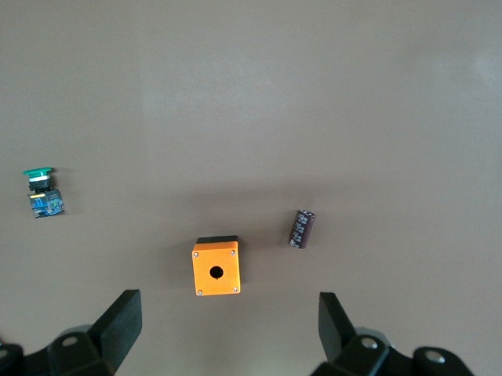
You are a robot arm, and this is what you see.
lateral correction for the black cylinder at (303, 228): right
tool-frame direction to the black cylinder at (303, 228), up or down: down
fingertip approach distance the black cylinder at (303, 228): 34.5 cm
